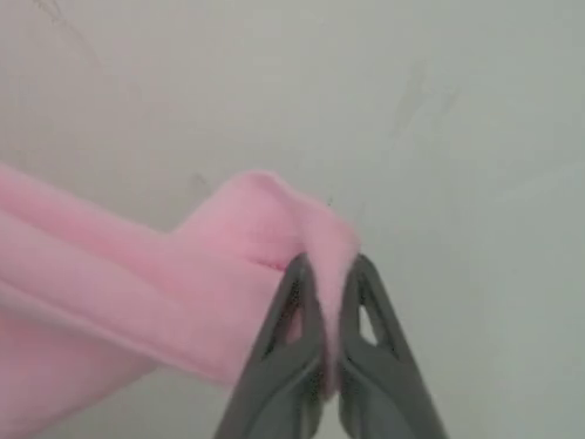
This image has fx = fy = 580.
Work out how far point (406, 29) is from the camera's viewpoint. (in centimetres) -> Estimated at 24.1cm.
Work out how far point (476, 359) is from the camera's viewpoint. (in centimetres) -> Estimated at 31.6cm.
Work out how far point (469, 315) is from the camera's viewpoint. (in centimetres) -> Estimated at 30.3cm.
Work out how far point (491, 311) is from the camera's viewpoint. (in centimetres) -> Estimated at 29.8cm.
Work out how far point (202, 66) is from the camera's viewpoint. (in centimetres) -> Estimated at 27.1cm.
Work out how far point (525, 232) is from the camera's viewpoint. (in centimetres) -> Estimated at 27.2cm.
